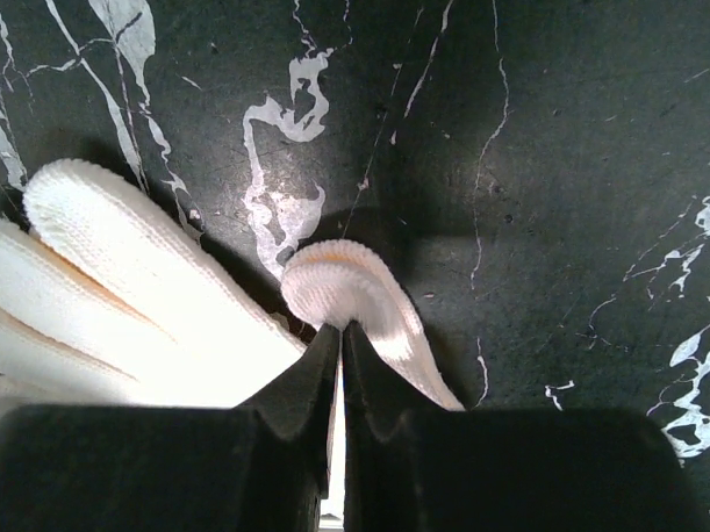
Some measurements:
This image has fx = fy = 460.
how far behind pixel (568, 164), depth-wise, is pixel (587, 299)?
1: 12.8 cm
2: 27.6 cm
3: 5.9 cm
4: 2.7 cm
4
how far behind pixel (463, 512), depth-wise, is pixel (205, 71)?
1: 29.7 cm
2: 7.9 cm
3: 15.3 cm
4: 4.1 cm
2
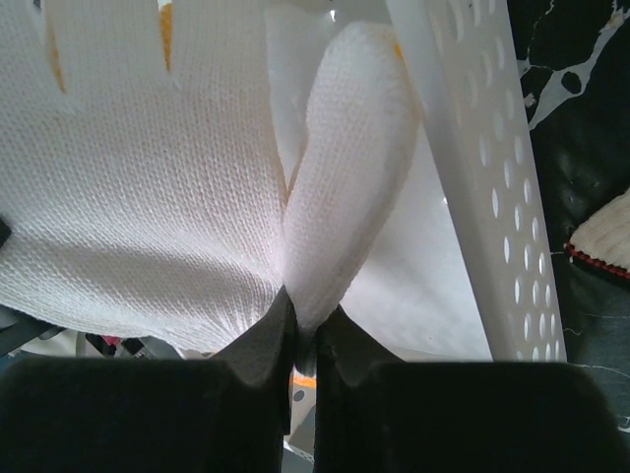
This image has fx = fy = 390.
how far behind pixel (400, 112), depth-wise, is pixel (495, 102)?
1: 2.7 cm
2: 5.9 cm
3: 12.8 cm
1
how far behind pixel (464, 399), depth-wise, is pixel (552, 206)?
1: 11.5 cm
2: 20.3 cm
1
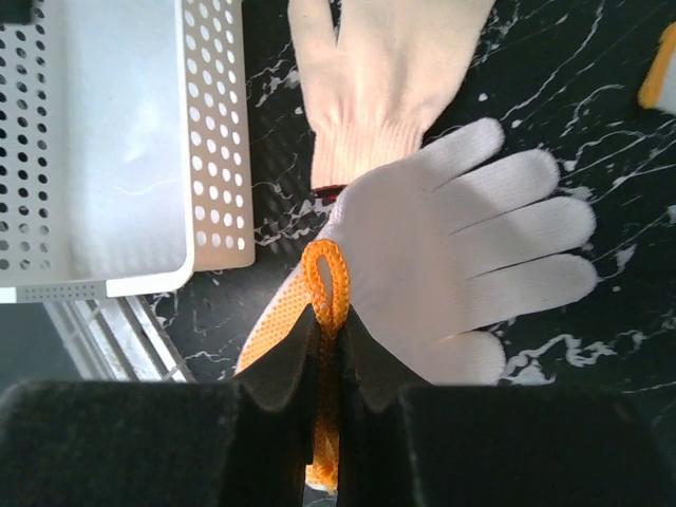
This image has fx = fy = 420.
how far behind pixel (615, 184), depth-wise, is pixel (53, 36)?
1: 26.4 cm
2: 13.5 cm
2
